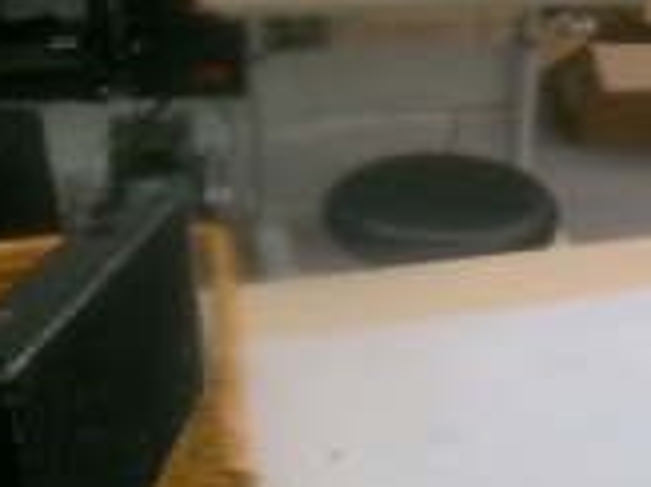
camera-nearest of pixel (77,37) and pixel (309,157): pixel (309,157)
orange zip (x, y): not in the image
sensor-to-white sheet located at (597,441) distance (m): 0.36
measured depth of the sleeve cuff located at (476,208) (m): not in view
